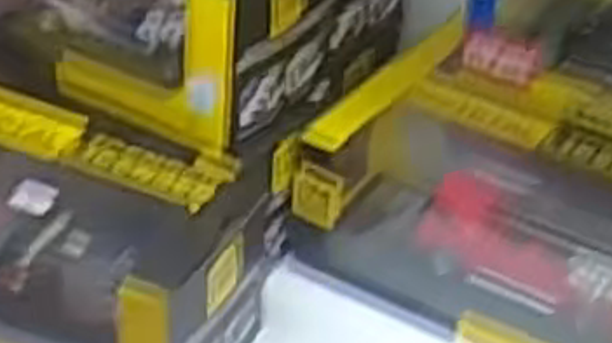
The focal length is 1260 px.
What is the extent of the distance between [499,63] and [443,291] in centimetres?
16.3

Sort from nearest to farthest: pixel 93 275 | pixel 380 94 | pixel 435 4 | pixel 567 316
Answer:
pixel 93 275 < pixel 567 316 < pixel 380 94 < pixel 435 4

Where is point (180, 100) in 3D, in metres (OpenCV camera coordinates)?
(-0.074, -0.042, 0.743)

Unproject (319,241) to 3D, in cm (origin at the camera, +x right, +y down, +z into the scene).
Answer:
(0.9, 4.4, 80.1)

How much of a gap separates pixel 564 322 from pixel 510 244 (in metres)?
0.063

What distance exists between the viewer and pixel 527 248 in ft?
2.545

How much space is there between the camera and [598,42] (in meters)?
0.825

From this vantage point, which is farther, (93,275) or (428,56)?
(428,56)

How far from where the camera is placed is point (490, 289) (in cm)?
77.3

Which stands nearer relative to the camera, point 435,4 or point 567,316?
point 567,316

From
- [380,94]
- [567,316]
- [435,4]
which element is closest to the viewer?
[567,316]

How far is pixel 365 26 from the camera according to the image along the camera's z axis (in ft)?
2.882

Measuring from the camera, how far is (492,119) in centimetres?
81.4

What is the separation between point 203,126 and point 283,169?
0.073 m

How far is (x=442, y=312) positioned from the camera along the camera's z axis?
0.780 m

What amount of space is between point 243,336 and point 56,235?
123 millimetres

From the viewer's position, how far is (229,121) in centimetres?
73.0

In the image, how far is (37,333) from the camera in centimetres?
69.2

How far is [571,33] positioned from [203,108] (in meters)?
0.264

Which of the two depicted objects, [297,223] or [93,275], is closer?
[93,275]

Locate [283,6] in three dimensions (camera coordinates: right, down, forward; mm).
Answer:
(-13, -98, 743)

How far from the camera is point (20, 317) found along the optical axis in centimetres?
70.0

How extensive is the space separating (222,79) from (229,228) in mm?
86
